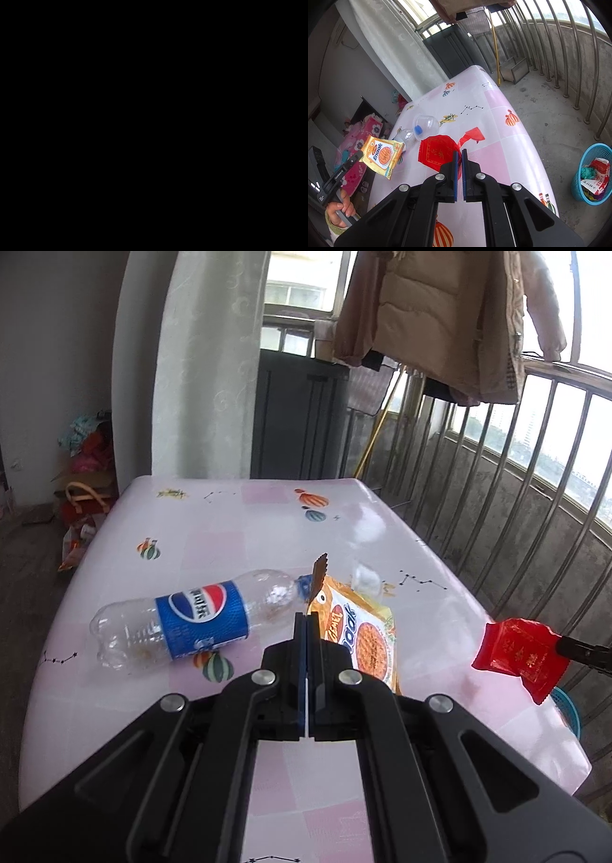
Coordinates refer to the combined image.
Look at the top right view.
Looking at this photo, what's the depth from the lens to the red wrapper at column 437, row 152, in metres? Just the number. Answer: 0.133
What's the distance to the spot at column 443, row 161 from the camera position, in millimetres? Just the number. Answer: 132
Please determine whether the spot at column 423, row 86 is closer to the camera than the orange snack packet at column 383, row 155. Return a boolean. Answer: false
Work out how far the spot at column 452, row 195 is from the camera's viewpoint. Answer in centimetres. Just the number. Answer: 6.4
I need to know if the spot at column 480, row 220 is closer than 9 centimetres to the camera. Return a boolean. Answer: false
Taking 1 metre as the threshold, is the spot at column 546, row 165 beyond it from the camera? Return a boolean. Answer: false
